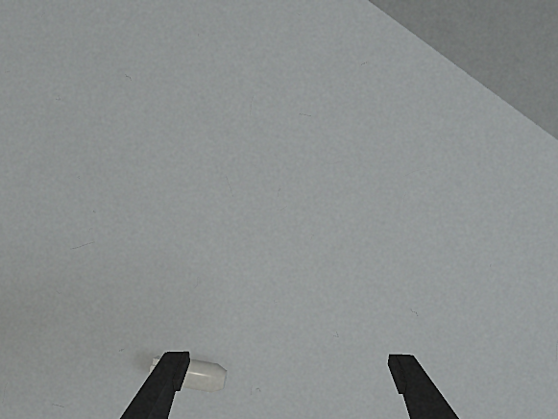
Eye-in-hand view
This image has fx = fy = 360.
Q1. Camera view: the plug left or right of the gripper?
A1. left

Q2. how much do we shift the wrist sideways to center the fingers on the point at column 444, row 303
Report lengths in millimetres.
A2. 91 to the right

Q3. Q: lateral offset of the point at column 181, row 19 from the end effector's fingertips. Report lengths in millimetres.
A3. 68 to the left

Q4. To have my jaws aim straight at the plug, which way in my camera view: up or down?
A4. down

